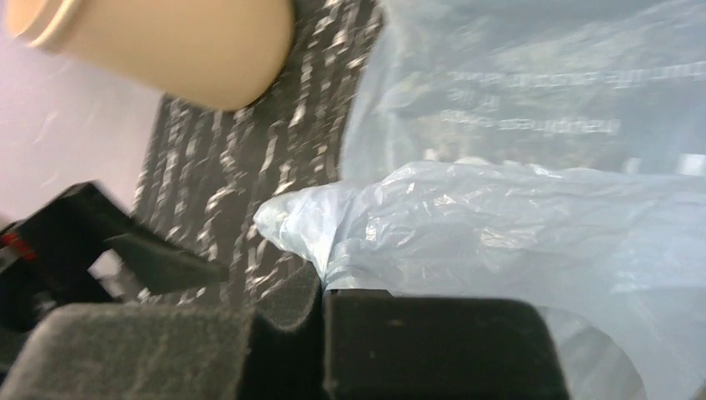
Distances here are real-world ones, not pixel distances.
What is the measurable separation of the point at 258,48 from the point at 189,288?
0.314m

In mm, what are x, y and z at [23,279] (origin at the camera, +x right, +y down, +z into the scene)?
(-206, 47, 223)

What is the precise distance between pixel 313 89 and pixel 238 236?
220mm

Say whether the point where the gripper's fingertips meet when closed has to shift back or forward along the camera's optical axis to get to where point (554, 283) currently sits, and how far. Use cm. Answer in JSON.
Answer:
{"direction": "forward", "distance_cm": 6.3}

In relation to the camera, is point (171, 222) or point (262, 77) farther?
point (171, 222)

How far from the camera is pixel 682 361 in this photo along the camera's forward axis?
204 millimetres

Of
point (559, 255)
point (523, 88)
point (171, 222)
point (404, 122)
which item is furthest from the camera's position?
point (171, 222)

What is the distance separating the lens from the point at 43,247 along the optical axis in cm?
22.7

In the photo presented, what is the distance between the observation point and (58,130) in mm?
622

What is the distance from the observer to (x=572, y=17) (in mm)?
287

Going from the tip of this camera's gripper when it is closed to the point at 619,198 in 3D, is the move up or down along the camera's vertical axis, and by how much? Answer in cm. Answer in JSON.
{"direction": "up", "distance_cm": 2.1}

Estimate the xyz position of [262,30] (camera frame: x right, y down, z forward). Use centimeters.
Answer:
(-11.3, -21.6, 44.7)

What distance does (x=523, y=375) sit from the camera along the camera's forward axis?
0.030 metres

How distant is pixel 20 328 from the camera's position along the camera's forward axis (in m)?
0.209

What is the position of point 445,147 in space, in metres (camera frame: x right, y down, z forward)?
(0.083, -0.051, 0.324)

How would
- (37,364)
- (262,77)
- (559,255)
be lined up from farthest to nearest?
(262,77) → (559,255) → (37,364)

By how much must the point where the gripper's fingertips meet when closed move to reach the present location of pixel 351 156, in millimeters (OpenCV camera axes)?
(6, -70, 249)

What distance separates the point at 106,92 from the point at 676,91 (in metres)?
0.813

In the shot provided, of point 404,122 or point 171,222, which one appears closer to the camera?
point 404,122

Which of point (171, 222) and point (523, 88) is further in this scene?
point (171, 222)

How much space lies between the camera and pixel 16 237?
0.214 m

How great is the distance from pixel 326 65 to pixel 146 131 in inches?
17.62

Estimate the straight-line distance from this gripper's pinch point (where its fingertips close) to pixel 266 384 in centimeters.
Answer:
10.7

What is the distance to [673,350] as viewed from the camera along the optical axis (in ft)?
0.668

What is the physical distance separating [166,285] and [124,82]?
584 mm

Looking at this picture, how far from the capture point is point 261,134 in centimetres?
50.2

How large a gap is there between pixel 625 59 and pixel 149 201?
0.696 m
